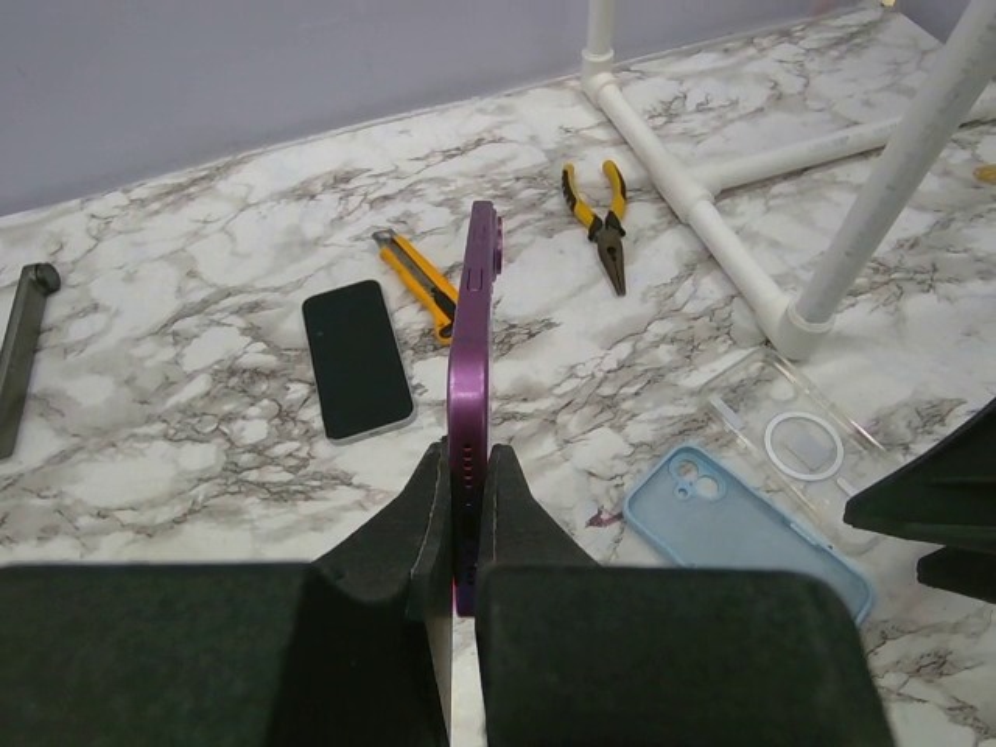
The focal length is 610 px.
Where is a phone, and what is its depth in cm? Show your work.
Location: (364, 392)
Endpoints: (315, 373), (397, 349)
Size in pixels = sqrt((397 - 315)^2 + (373 - 349)^2) = 85 px
Physical size: about 6.8 cm
Distance = focal length * physical size / size in pixels = 610 * 6.8 / 85 = 48.8 cm
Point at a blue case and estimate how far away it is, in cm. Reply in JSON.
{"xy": [693, 509], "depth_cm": 41.6}
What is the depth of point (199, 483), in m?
0.448
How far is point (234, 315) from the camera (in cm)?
53.3
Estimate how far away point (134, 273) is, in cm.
56.9
